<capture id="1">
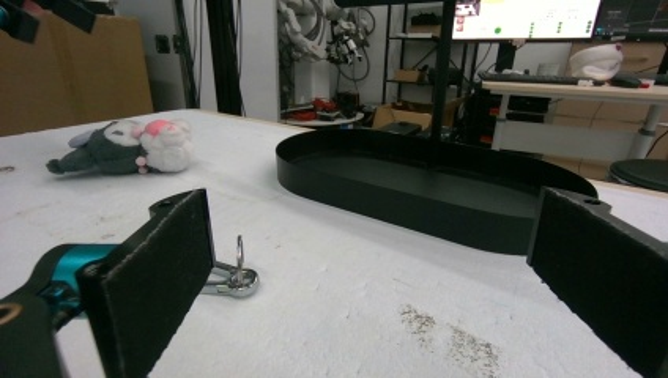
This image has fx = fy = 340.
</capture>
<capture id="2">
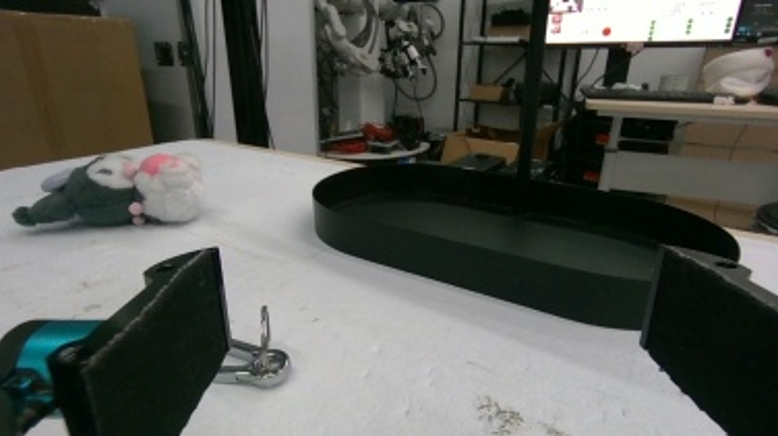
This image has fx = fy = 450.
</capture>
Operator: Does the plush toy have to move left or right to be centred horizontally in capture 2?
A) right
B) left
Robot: A) right
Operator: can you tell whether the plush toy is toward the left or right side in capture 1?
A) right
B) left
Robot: B) left
